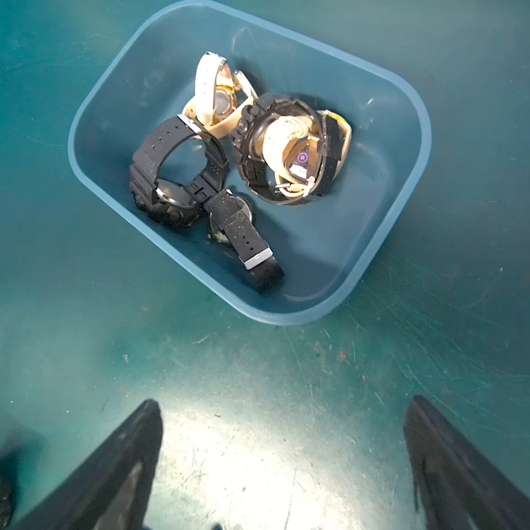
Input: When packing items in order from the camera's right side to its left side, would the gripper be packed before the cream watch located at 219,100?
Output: Yes.
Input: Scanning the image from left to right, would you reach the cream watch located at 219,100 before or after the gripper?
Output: Before.
